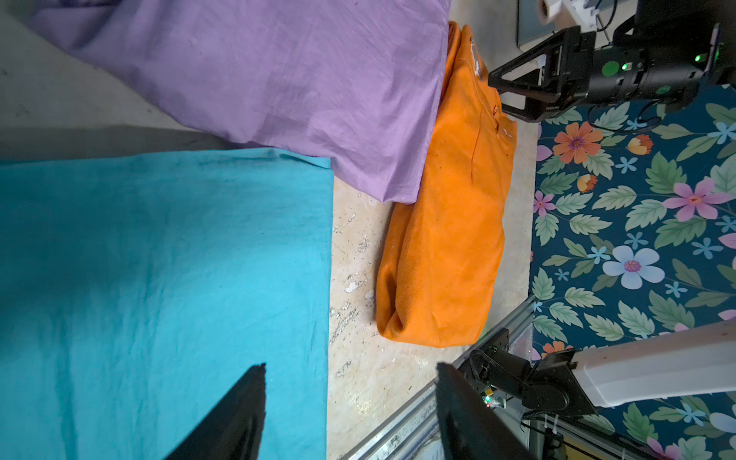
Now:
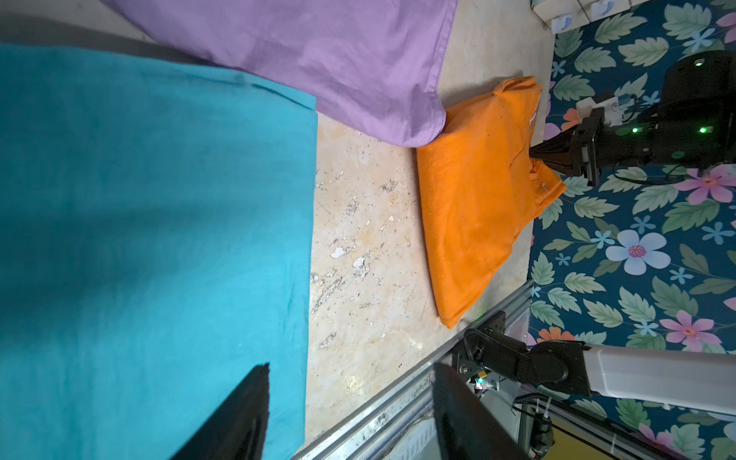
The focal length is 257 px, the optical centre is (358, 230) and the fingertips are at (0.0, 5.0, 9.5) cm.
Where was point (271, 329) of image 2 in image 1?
[297, 364]
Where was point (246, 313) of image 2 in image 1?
[276, 351]
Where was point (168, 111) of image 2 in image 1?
[218, 190]
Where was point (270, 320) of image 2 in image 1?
[296, 355]
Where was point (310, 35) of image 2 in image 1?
[315, 108]
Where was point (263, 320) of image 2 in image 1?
[289, 356]
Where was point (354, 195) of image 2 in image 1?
[365, 234]
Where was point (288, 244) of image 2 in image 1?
[310, 287]
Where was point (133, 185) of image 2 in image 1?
[194, 253]
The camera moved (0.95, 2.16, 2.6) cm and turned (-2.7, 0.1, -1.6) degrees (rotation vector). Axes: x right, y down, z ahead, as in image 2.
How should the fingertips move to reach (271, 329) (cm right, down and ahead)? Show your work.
Match in image 1: (297, 364)
Lens distortion: small
With the camera's turn undone = (297, 364) rotated by (2.7, -0.1, 1.6) degrees = (294, 347)
Shift in x = 294 - 271 = 23 px
Pixels from centre = 294 - 358 = -64 px
Depth = (focal length * move right - pixels from centre * move ahead) / shift = (257 * 0.95 - (-64) * 2.6) / 23 = (244.15 - (-166.4)) / 23 = 410.55 / 23 = 17.9 cm
Right of the camera ~ -6.0 cm
Down from the camera ~ 6.4 cm
From the fingertips = (right, down, depth) - fingertips = (-6.0, 6.4, 17.9) - (0.0, 5.0, 9.5) = (-6.0, 1.4, 8.4) cm
Is that point where the fingertips would close? no
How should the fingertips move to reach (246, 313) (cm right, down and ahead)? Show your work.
Match in image 1: (276, 351)
Lens distortion: small
With the camera's turn undone = (276, 351) rotated by (2.7, -0.1, 1.6) degrees = (274, 334)
Shift in x = 274 - 246 = 28 px
Pixels from centre = 274 - 358 = -84 px
Depth = (focal length * move right - pixels from centre * move ahead) / shift = (257 * 0.95 - (-84) * 2.6) / 28 = (244.15 - (-218.4)) / 28 = 462.55 / 28 = 16.5 cm
Right of the camera ~ -7.2 cm
Down from the camera ~ 5.0 cm
From the fingertips = (right, down, depth) - fingertips = (-7.2, 5.0, 16.5) - (0.0, 5.0, 9.5) = (-7.2, 0.0, 7.0) cm
Is that point where the fingertips would close? no
